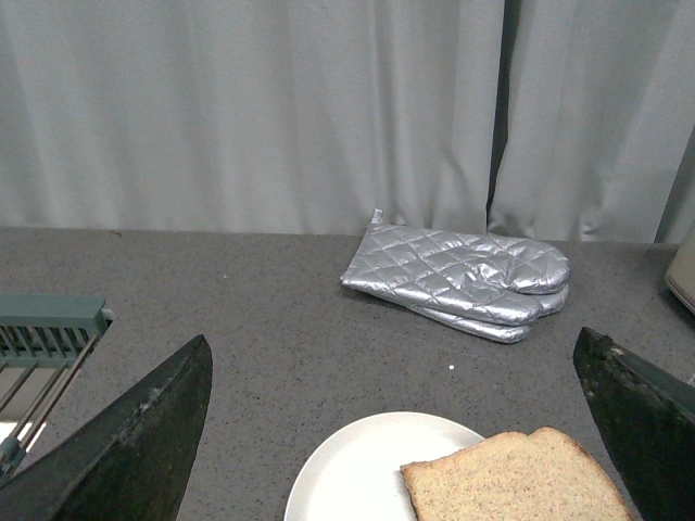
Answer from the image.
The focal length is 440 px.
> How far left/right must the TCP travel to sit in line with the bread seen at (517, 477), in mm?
Right: 115 millimeters.
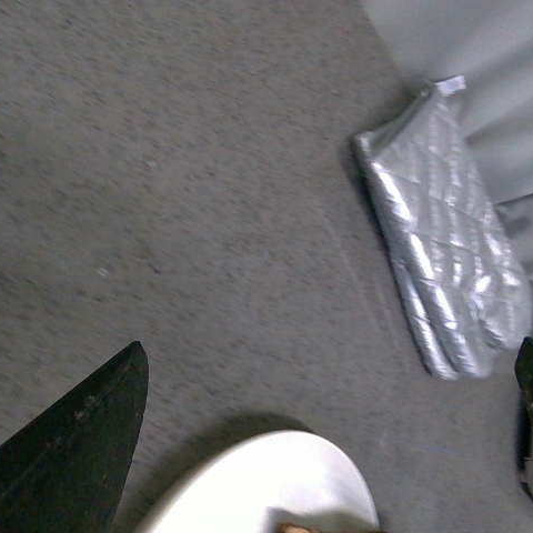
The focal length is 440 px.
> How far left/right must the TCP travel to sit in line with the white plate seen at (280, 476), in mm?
Left: 13 millimeters.
